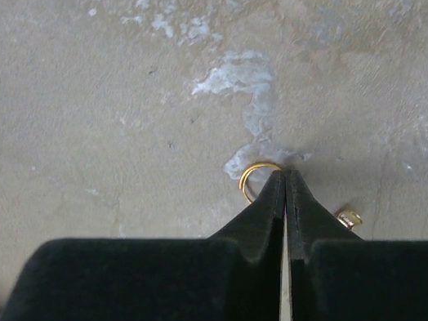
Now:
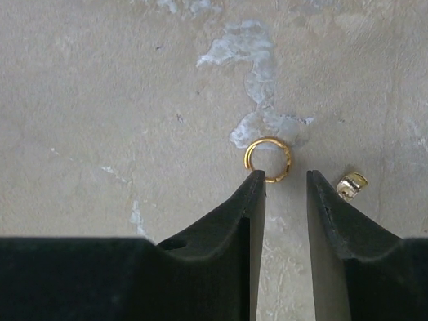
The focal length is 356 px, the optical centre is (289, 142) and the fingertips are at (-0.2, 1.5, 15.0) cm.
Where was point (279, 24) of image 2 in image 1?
[282, 57]
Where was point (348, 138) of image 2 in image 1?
[345, 176]
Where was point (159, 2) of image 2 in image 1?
[155, 24]
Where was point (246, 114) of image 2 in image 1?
[242, 146]
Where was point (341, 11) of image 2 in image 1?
[348, 48]
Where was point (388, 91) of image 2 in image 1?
[390, 132]
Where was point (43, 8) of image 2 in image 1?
[25, 21]
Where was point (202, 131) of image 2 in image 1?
[195, 159]
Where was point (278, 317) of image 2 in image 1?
out of view
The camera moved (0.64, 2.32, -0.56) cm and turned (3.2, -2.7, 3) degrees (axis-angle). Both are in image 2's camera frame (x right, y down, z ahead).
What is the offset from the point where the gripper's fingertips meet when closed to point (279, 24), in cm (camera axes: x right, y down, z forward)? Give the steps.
Match in image 1: (282, 57)
Lens distortion: small
Without the rotation = (282, 57) rotated by (-3.2, 2.7, -3) degrees = (295, 78)
Disparity in y = 78 - 24 = 54 px
Pixels from centre = 78 - 142 = -64 px
Depth = (focal length * move down - pixels from centre * move ahead) / disparity = (356 * 2.32 - (-64) * (-0.56)) / 54 = (825.92 - 35.84) / 54 = 790.08 / 54 = 14.6 cm
Right of the camera = (x - centre x) * depth / focal length = (279 - 289) * 14.6 / 356 = -0.4 cm
Down from the camera = (y - centre y) * depth / focal length = (24 - 142) * 14.6 / 356 = -4.8 cm
Offset = (right, down, depth) - fingertips = (-0.4, -4.8, 14.6) - (-0.2, 1.5, 15.0) = (-0.2, -6.3, -0.4) cm
Would the fingertips close on that exact spot? no
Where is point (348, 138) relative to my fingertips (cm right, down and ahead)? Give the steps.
Match in image 1: (345, 176)
Lens distortion: small
Without the rotation = (345, 176) rotated by (-3.2, 2.7, -3) degrees = (365, 193)
Disparity in y = 193 - 138 = 55 px
Pixels from centre = 193 - 142 = 51 px
Depth = (focal length * move down - pixels from centre * move ahead) / disparity = (356 * 2.32 - 51 * (-0.56)) / 55 = (825.92 - (-28.56)) / 55 = 854.48 / 55 = 15.5 cm
Right of the camera = (x - centre x) * depth / focal length = (348 - 289) * 15.5 / 356 = 2.6 cm
Down from the camera = (y - centre y) * depth / focal length = (138 - 142) * 15.5 / 356 = -0.2 cm
Offset = (right, down, depth) - fingertips = (2.6, -0.2, 15.5) - (-0.2, 1.5, 15.0) = (2.8, -1.7, 0.5) cm
Would the fingertips close on that exact spot? no
